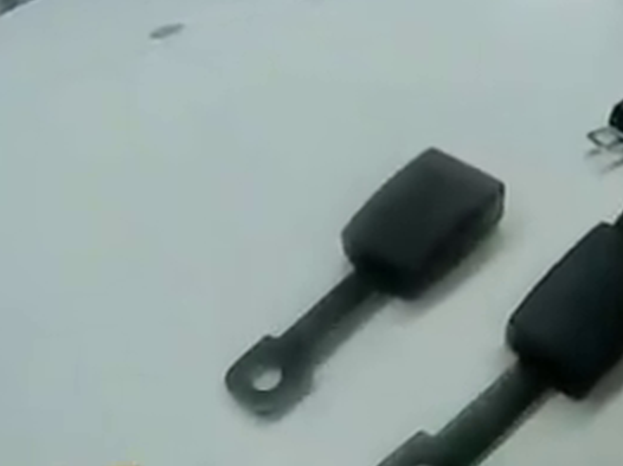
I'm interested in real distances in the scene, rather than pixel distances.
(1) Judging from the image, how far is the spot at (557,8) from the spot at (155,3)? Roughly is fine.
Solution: 47 centimeters
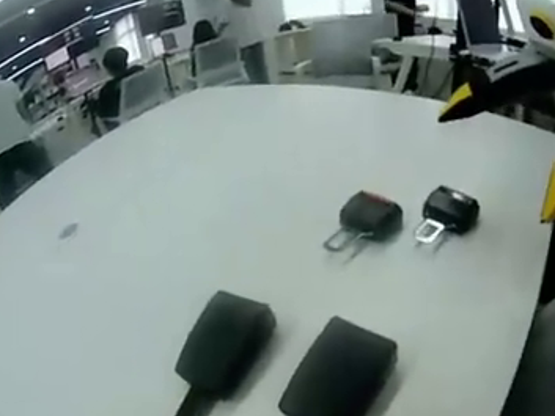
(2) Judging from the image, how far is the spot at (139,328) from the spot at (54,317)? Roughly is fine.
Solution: 12 centimeters
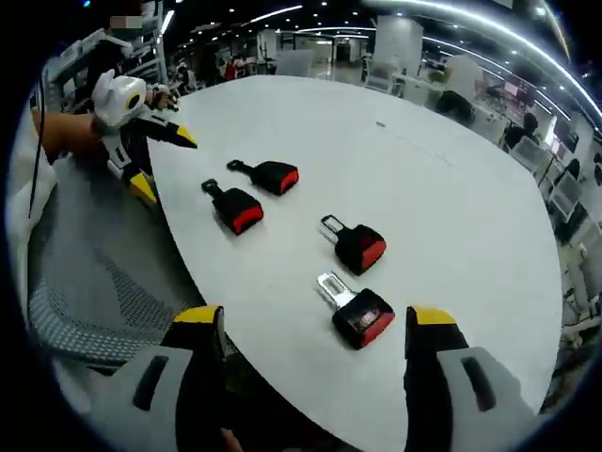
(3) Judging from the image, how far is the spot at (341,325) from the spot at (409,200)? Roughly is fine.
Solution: 29 centimeters
